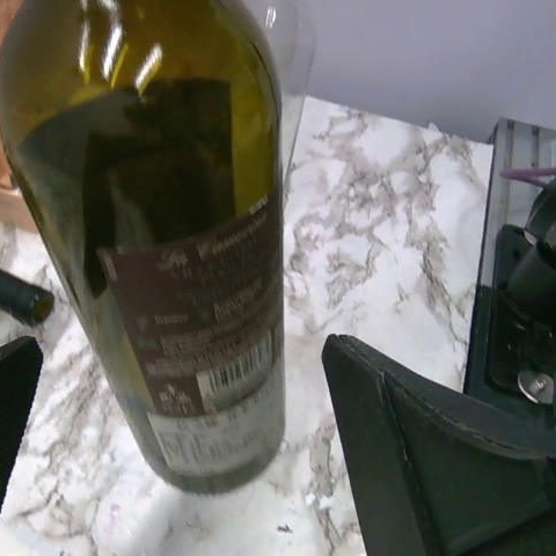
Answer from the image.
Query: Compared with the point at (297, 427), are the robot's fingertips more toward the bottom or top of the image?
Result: Top
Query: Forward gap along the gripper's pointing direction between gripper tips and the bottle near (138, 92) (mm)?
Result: Approx. 17 millimeters
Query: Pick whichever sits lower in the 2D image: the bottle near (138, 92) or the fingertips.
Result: The fingertips
